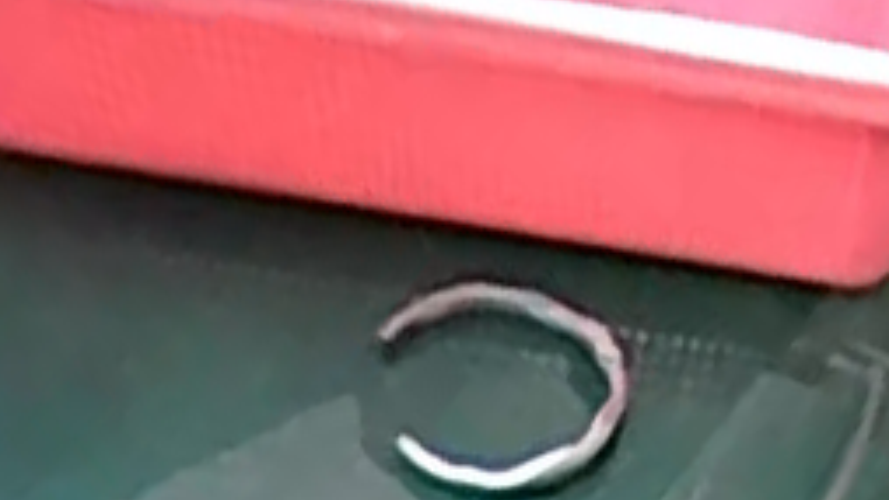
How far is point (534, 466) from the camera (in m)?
0.493
